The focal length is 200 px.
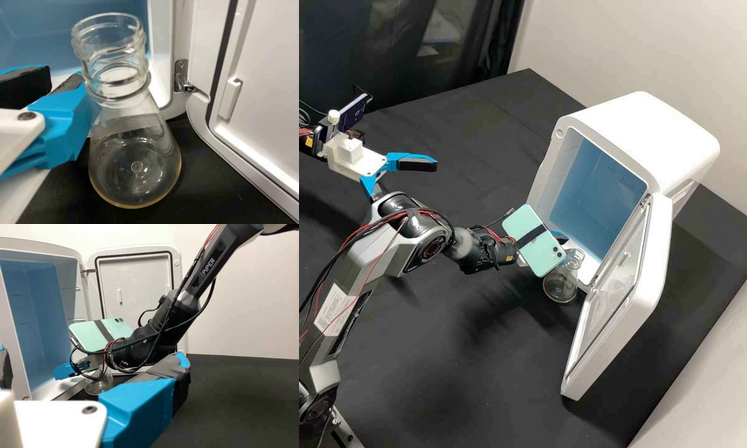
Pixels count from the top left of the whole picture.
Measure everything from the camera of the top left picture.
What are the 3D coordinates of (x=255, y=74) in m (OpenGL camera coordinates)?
(0.068, 0.024, -0.133)

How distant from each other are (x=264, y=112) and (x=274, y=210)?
80 mm

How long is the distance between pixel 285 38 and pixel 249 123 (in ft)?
0.217

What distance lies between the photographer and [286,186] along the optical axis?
144 millimetres

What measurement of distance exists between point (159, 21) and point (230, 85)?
3.38 inches

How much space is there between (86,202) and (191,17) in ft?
0.556

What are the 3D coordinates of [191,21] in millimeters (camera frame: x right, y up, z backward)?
(30, 66, -151)

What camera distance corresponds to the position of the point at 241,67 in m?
0.138

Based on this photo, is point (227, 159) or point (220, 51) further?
point (227, 159)

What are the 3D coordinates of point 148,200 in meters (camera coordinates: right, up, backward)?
(-0.001, -0.070, -0.160)

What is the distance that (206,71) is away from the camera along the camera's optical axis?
15.8 centimetres

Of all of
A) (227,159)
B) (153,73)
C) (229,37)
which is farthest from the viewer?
(153,73)

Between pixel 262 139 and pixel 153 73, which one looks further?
pixel 153 73

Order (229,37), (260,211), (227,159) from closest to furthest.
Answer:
(229,37), (260,211), (227,159)

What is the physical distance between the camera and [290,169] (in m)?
0.140

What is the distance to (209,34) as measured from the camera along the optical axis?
0.140 metres

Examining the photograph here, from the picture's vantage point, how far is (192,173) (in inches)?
7.28

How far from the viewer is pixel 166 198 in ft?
0.557

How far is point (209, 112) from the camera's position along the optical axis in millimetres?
177

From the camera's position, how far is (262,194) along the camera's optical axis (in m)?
0.168

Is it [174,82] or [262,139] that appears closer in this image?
[262,139]

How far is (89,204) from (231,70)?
6.05 inches

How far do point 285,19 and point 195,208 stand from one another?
14.2 centimetres
